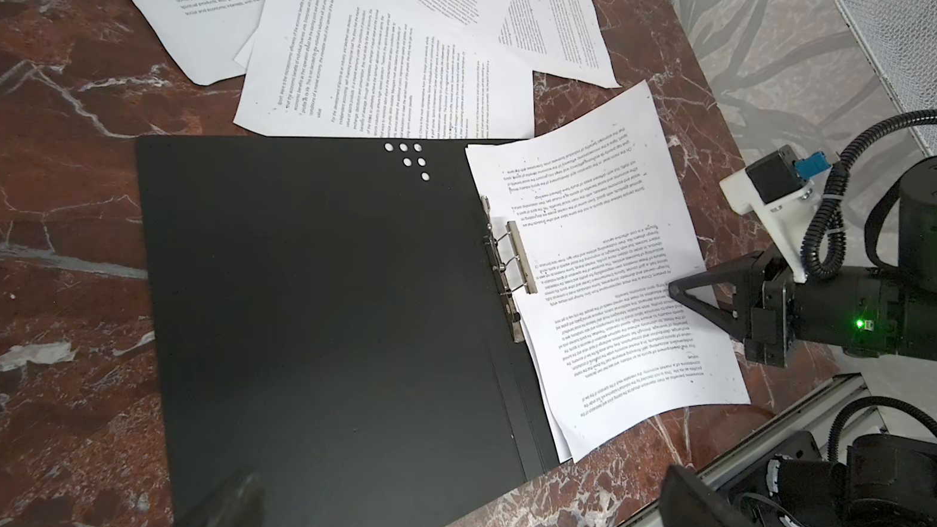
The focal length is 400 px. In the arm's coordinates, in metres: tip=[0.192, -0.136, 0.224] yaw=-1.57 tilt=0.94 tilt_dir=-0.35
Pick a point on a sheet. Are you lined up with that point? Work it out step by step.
Sheet: at (365, 64)
Going straight down, the gripper lands at: (323, 459)
Gap right in the picture ~ -0.001 m
Gap up in the picture ~ 0.330 m
Picture right, in the arm's axes = (cos(yaw), sin(yaw)) = (cos(-1.57), sin(-1.57)) = (0.001, -1.000)
Picture up, in the arm's axes = (-sin(yaw), cos(yaw)) = (1.000, 0.001)
Move = gap right * picture right + gap up * picture up = -0.001 * (0.001, -1.000) + 0.330 * (1.000, 0.001) = (0.330, 0.001) m
Goal = tip + move = (0.192, -0.136) + (0.330, 0.001) = (0.522, -0.135) m
Distance to move = sqrt(0.330**2 + 0.001**2) = 0.330 m
Lined up (within 0.02 m)? 0.330 >= 0.02, so no
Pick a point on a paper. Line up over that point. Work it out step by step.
Paper: at (631, 357)
Going straight down, the gripper lands at: (323, 459)
Gap right in the picture ~ 0.300 m
Gap up in the picture ~ 0.084 m
Picture right, in the arm's axes = (cos(yaw), sin(yaw)) = (cos(-1.57), sin(-1.57)) = (0.001, -1.000)
Picture up, in the arm's axes = (-sin(yaw), cos(yaw)) = (1.000, 0.001)
Move = gap right * picture right + gap up * picture up = 0.300 * (0.001, -1.000) + 0.084 * (1.000, 0.001) = (0.084, -0.300) m
Goal = tip + move = (0.192, -0.136) + (0.084, -0.300) = (0.276, -0.436) m
Distance to move = sqrt(0.084**2 + (-0.300)**2) = 0.312 m
Lined up before moving (within 0.02 m)? 0.312 >= 0.02, so no
